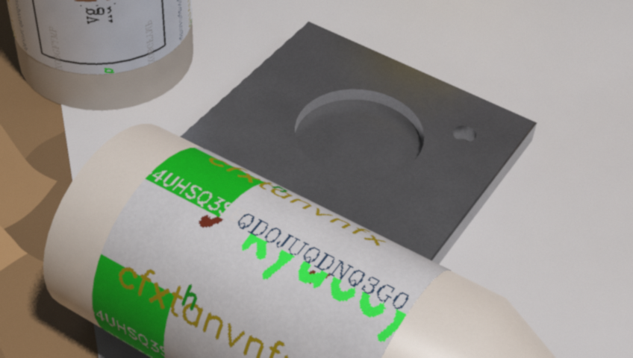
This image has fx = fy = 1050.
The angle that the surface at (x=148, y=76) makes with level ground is 90 deg.
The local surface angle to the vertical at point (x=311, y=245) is 86 deg.
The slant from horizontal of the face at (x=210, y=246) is 23 deg.
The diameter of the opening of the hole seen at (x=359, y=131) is 0.039 m.
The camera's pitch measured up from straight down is 44 deg.
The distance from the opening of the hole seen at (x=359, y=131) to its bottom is 0.004 m.
